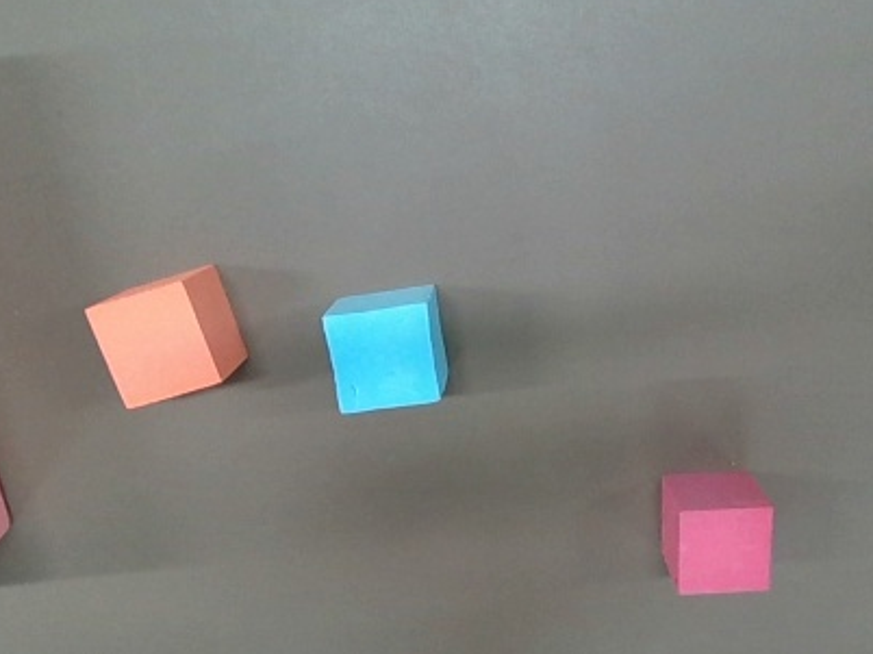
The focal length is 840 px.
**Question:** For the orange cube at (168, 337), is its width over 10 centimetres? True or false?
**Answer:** False.

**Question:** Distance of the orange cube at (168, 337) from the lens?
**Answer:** 47.5 centimetres.

